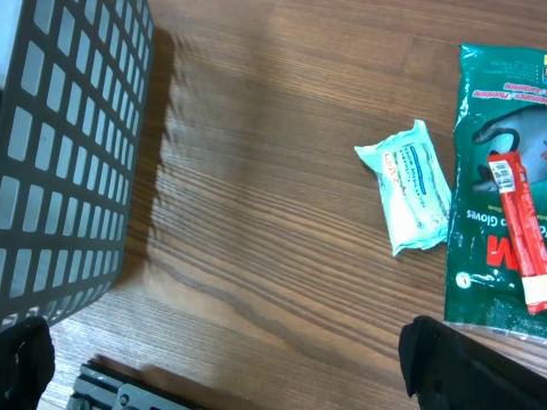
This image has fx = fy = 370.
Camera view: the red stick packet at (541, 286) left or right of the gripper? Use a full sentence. The red stick packet at (541, 286) lies to the gripper's right.
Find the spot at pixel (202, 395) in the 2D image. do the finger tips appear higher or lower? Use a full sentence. In the 2D image, the finger tips appear higher than the spot at pixel (202, 395).
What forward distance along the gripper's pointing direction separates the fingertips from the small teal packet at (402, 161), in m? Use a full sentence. Along where the gripper points, the separation between its tips and the small teal packet at (402, 161) is 0.275 meters.
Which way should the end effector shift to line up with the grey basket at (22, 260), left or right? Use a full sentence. The lateral correction needed for the grey basket at (22, 260) is to the left.
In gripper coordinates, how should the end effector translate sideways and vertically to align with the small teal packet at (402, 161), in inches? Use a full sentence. In the gripper frame, pointing the fingers straight at the small teal packet at (402, 161) calls for a shift of 6.6 inches right and 1.9 inches down.
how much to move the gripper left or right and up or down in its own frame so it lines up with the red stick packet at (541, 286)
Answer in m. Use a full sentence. Aligning the claw with the red stick packet at (541, 286) in the end effector's frame takes 0.291 meters right and 0.147 meters down.
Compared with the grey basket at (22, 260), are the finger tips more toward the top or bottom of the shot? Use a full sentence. The finger tips are nearer the bottom of the shot than the grey basket at (22, 260).
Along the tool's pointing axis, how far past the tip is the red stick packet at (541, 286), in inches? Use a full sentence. The fingertips would come level with the red stick packet at (541, 286) after a forward move of 8.1 inches.
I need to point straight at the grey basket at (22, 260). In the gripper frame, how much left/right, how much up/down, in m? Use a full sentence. In gripper coordinates, pointing the fingers straight at the grey basket at (22, 260) calls for a shift of 0.116 meters left and 0.045 meters down.
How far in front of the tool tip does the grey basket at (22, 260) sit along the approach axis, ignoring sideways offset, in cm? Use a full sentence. The axial distance from the jaws to the grey basket at (22, 260) is 9.9 centimeters.
